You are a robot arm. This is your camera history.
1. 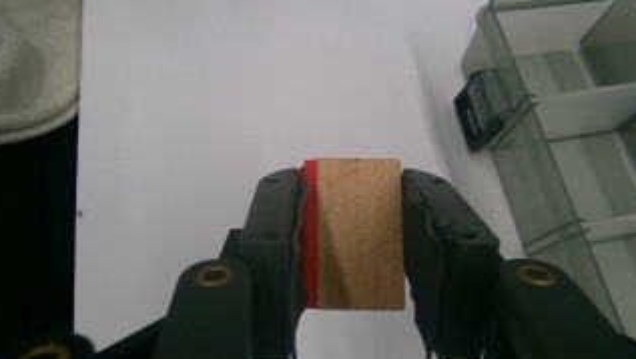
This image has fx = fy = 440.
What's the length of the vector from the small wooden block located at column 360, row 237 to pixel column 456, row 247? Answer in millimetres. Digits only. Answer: 22
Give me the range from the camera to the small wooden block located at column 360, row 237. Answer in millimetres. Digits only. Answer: 88
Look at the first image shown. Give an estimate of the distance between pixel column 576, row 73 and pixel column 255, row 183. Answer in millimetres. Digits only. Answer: 165
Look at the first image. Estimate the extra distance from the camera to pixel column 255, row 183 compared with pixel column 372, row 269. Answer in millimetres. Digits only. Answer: 99
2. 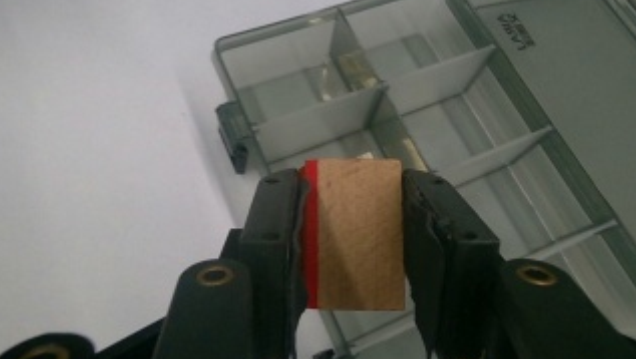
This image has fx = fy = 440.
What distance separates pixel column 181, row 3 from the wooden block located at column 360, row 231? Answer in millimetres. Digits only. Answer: 223
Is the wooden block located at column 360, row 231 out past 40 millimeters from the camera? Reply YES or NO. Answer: YES
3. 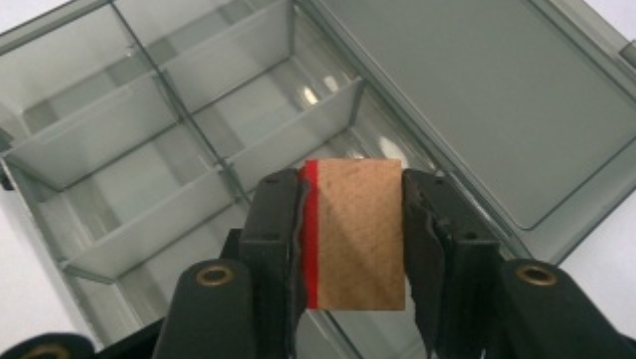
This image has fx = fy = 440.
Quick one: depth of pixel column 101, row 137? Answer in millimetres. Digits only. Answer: 179
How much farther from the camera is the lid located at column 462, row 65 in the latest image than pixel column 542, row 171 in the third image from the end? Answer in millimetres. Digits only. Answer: 62
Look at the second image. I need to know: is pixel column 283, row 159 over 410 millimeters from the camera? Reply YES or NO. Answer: NO
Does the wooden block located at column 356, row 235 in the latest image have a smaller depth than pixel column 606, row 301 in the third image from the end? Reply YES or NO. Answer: YES
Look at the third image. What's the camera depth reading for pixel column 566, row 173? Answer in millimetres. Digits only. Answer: 200
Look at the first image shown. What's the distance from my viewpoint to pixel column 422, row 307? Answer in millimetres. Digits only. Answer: 82
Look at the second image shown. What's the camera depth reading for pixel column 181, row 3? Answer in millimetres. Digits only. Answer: 257
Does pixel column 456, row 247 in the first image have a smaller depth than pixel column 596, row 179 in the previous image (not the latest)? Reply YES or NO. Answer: YES
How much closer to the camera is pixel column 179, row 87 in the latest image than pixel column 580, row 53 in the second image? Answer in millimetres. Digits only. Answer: 79
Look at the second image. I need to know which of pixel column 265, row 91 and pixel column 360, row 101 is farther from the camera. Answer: pixel column 265, row 91
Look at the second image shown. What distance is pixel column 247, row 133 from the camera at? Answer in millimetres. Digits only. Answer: 186
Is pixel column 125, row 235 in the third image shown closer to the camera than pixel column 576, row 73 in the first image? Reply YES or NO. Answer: YES
